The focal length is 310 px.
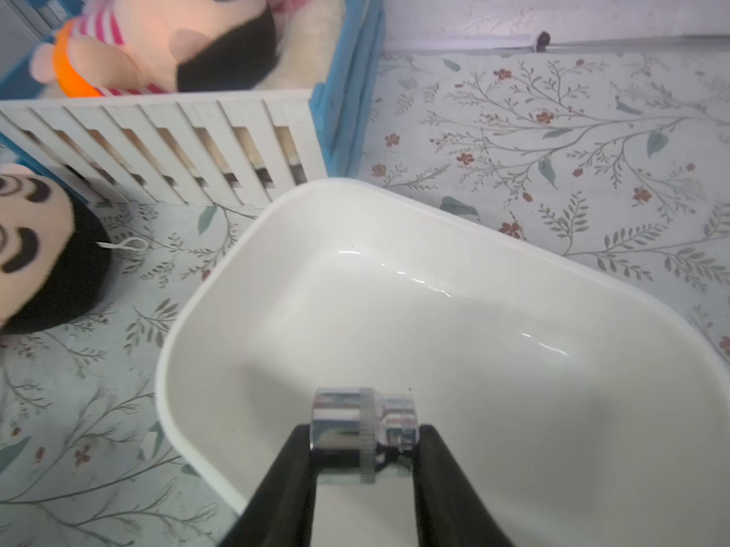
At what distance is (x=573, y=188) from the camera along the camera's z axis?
25.8cm

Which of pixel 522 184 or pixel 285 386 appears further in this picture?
pixel 522 184

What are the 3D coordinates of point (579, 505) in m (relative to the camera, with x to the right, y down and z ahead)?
(0.113, 0.114, 0.165)

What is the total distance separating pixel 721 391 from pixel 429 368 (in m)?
0.129

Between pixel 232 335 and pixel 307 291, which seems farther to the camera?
pixel 307 291

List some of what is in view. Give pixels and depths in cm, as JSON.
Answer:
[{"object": "white storage box", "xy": [451, 308], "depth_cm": 22.0}]

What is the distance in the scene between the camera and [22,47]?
466 mm

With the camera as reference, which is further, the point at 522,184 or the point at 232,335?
the point at 522,184

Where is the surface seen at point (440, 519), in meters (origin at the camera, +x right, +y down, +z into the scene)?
(0.016, 0.048, 0.066)

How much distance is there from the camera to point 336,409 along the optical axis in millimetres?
85

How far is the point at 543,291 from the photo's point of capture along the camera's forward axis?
179 mm

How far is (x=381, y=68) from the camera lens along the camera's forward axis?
36.6 cm

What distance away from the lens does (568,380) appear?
19.2 centimetres

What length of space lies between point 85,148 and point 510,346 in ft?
1.191

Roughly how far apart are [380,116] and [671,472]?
12.87 inches

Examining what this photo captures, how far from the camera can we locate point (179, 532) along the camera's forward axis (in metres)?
0.185

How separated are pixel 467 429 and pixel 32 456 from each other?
29.5cm

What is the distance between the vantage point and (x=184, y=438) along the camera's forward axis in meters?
0.145
